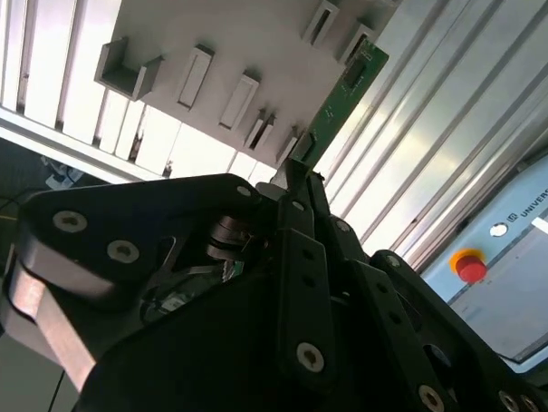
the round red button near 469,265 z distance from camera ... 37.7cm
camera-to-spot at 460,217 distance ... 40.6cm
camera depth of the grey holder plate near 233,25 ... 30.7cm
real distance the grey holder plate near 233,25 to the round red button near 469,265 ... 33.4cm
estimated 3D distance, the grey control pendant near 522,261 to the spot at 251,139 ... 33.1cm
